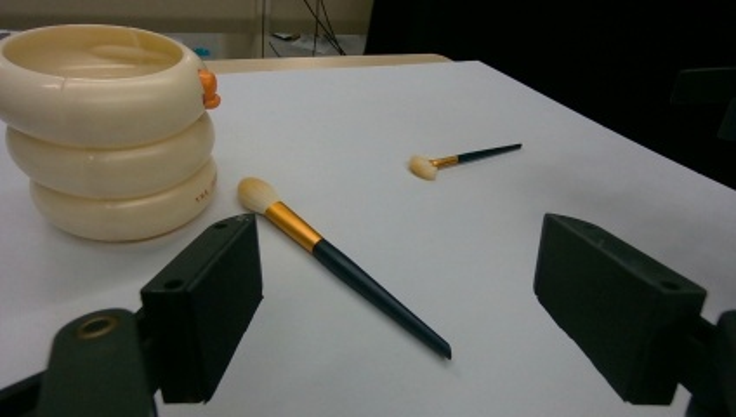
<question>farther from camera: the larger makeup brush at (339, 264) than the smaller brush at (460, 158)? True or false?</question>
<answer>False.</answer>
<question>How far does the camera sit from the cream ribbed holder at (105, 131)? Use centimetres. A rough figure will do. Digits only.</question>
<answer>18</answer>
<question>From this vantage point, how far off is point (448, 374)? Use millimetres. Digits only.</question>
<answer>203</answer>
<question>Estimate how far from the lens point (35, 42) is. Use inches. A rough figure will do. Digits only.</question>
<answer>8</answer>
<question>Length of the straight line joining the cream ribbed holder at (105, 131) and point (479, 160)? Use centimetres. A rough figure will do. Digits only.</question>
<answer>33</answer>
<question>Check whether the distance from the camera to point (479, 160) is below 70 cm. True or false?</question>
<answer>True.</answer>
